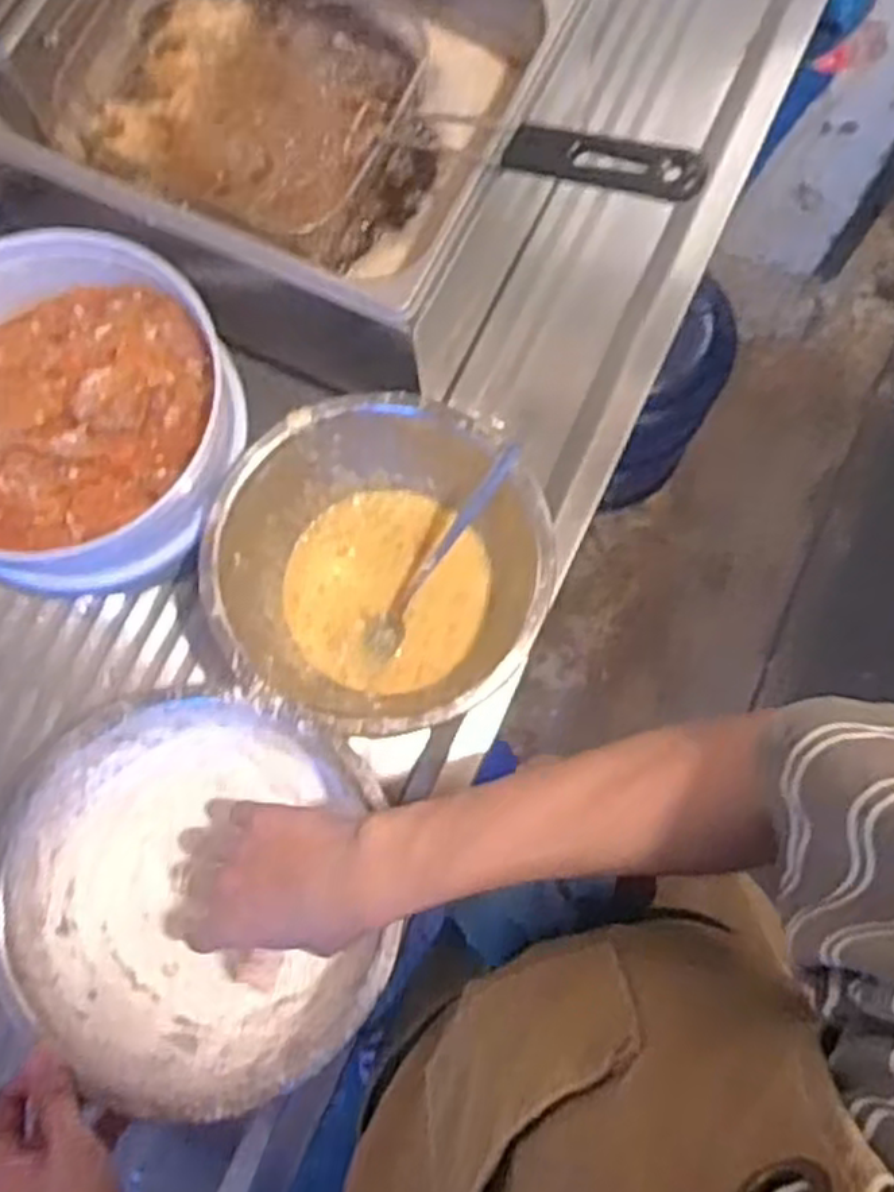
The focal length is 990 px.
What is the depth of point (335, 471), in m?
0.607
